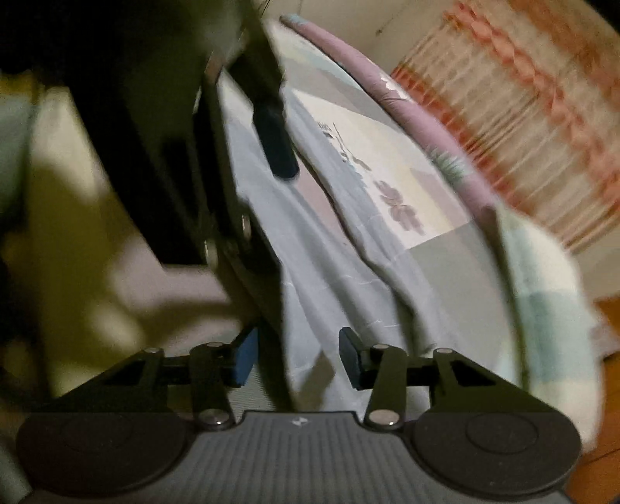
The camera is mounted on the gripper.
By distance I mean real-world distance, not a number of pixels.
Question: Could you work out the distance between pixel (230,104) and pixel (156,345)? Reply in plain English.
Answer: roughly 283 millimetres

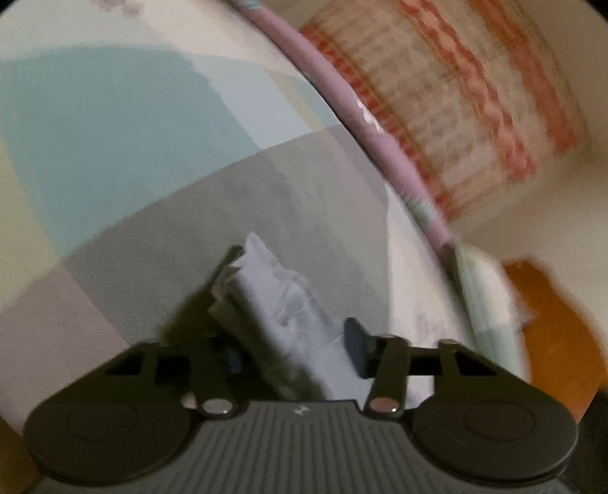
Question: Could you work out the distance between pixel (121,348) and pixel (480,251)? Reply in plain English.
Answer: roughly 2724 millimetres

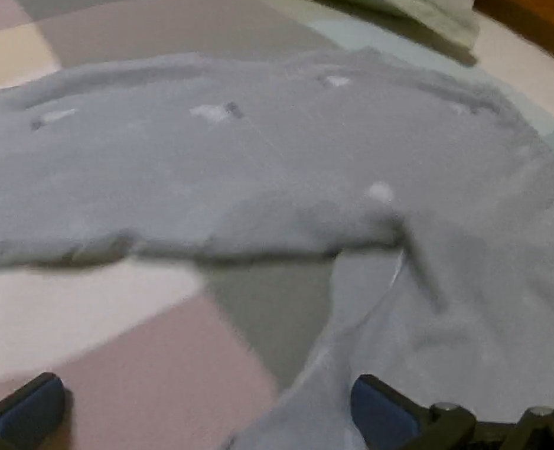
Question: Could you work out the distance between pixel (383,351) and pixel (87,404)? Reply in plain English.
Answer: roughly 109 millimetres

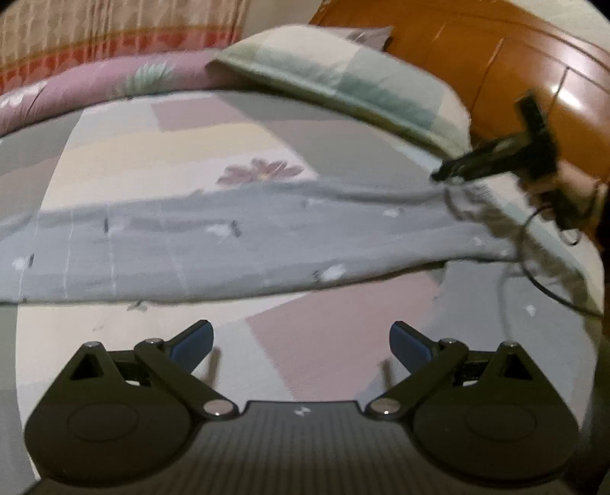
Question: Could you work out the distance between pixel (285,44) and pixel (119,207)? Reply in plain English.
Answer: roughly 618 millimetres

